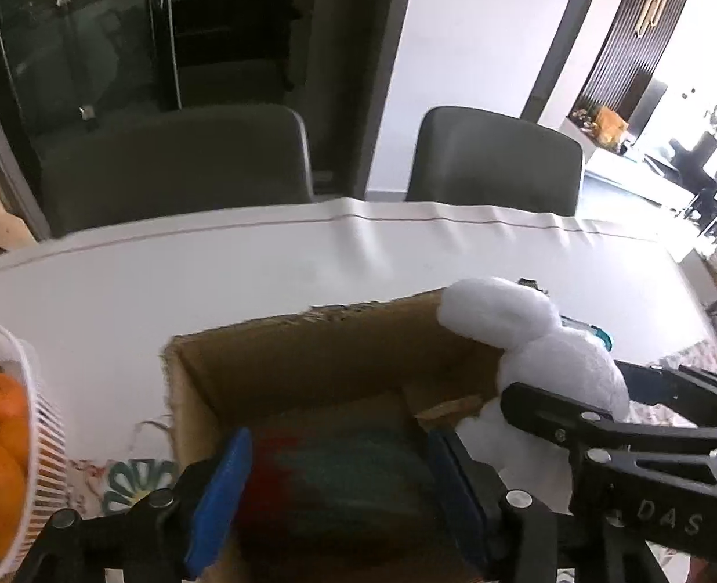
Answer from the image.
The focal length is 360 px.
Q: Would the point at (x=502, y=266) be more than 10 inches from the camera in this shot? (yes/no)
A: Yes.
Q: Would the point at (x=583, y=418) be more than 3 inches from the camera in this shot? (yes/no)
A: Yes.
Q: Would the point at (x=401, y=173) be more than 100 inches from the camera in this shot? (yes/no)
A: No.
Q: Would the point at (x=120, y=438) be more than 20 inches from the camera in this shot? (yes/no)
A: No.
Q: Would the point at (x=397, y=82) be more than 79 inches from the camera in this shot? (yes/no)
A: No.
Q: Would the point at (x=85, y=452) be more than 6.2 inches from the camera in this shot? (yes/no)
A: Yes.
